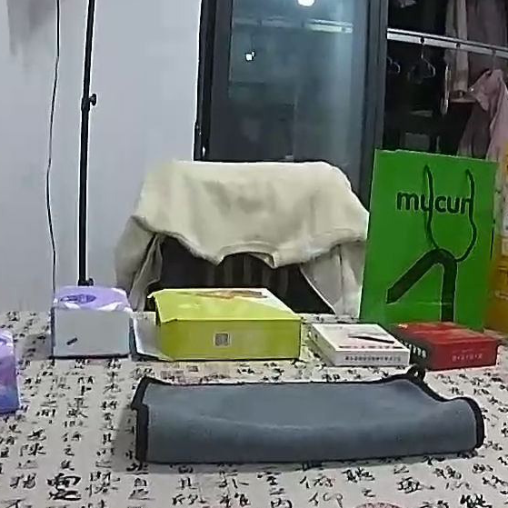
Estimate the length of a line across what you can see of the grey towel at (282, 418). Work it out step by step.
True span ≈ 28.8 cm
Edge pixels: (133, 425), (480, 411)
Span in pixels = √((480 − 133)² + (425 − 411)²) = 347 px
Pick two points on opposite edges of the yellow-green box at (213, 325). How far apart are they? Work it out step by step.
True span ≈ 17.5 cm
Edge pixels: (154, 325), (301, 325)
Span in pixels = 301 − 154 = 147 px
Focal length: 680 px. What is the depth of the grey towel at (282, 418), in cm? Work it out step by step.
Distance from the camera = focal length × true span / span in pixels = 680 × 28.8 / 347 = 56.4 cm
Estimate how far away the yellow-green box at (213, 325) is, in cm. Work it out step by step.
Distance from the camera = focal length × true span / span in pixels = 680 × 17.5 / 147 = 81.0 cm
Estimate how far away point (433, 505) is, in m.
0.47
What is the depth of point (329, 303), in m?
1.80
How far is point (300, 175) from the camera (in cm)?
175.2
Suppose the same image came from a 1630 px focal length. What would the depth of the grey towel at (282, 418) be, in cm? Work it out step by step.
Distance from the camera = focal length × true span / span in pixels = 1630 × 28.8 / 347 = 135.3 cm
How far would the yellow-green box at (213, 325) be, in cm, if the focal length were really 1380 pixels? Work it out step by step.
Distance from the camera = focal length × true span / span in pixels = 1380 × 17.5 / 147 = 164.3 cm
